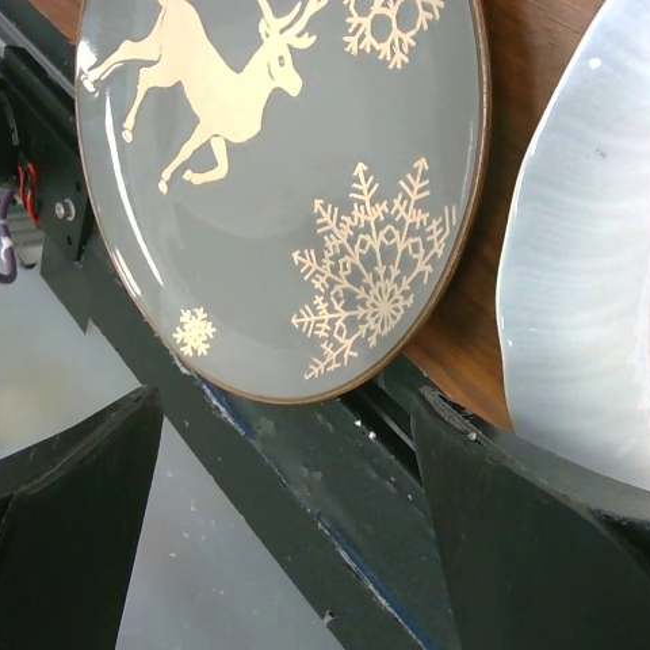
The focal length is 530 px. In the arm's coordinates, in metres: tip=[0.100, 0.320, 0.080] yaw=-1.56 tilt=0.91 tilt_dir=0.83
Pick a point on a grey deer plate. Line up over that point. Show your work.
Grey deer plate: pixel (278, 178)
Going straight down, the gripper lands at: (377, 355)
Gap right in the image ≈ -0.059 m
Gap up in the image ≈ 0.057 m
Image right, in the arm's axes = (cos(yaw), sin(yaw)) = (cos(-1.56), sin(-1.56)) = (0.011, -1.000)
Image up, in the arm's axes = (-sin(yaw), cos(yaw)) = (1.000, 0.011)
Move = gap right · image right + gap up · image up = -0.059 · (0.011, -1.000) + 0.057 · (1.000, 0.011) = (0.056, 0.060) m
Target = tip + move = (0.100, 0.320) + (0.056, 0.060) = (0.156, 0.380) m
Length of the move = √(0.056² + 0.060²) = 0.082 m
Lined up to begin with (within 0.02 m)? 0.082 ≥ 0.02, so no
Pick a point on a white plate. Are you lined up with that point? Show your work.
White plate: pixel (616, 297)
Going straight down, the gripper lands at: (377, 355)
Gap right in the image ≈ 0.069 m
Gap up in the image ≈ 0.034 m
Image right, in the arm's axes = (cos(yaw), sin(yaw)) = (cos(-1.56), sin(-1.56)) = (0.011, -1.000)
Image up, in the arm's axes = (-sin(yaw), cos(yaw)) = (1.000, 0.011)
Move = gap right · image right + gap up · image up = 0.069 · (0.011, -1.000) + 0.034 · (1.000, 0.011) = (0.035, -0.069) m
Target = tip + move = (0.100, 0.320) + (0.035, -0.069) = (0.135, 0.251) m
Length of the move = √(0.035² + (-0.069)²) = 0.077 m
Lined up (within 0.02 m)? 0.077 ≥ 0.02, so no
